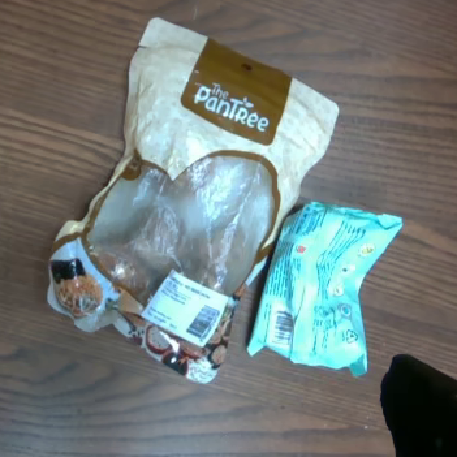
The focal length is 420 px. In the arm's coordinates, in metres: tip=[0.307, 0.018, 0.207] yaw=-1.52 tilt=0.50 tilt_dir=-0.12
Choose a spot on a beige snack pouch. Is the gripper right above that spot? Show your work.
Beige snack pouch: pixel (156, 261)
Going straight down, the gripper lands at: (151, 285)
Error right in the picture ≈ 0.003 m
Error up in the picture ≈ 0.016 m
Picture right, in the arm's axes = (cos(yaw), sin(yaw)) = (cos(-1.52), sin(-1.52)) = (0.051, -0.999)
Picture up, in the arm's axes = (-sin(yaw), cos(yaw)) = (0.999, 0.051)
Move = error right × picture right + error up × picture up = 0.003 × (0.051, -0.999) + 0.016 × (0.999, 0.051) = (0.016, -0.002) m
Goal = tip + move = (0.307, 0.018) + (0.016, -0.002) = (0.323, 0.016) m
Length of the move = √(0.016² + (-0.002)²) = 0.016 m
Lined up (within 0.02 m)? 0.016 < 0.02, so yes
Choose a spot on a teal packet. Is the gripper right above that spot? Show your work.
Teal packet: pixel (336, 237)
Going straight down, the gripper lands at: (151, 285)
Error right in the picture ≈ 0.123 m
Error up in the picture ≈ 0.033 m
Picture right, in the arm's axes = (cos(yaw), sin(yaw)) = (cos(-1.52), sin(-1.52)) = (0.051, -0.999)
Picture up, in the arm's axes = (-sin(yaw), cos(yaw)) = (0.999, 0.051)
Move = error right × picture right + error up × picture up = 0.123 × (0.051, -0.999) + 0.033 × (0.999, 0.051) = (0.039, -0.121) m
Goal = tip + move = (0.307, 0.018) + (0.039, -0.121) = (0.346, -0.103) m
Length of the move = √(0.039² + (-0.121)²) = 0.127 m
Lined up (within 0.02 m)? 0.127 ≥ 0.02, so no
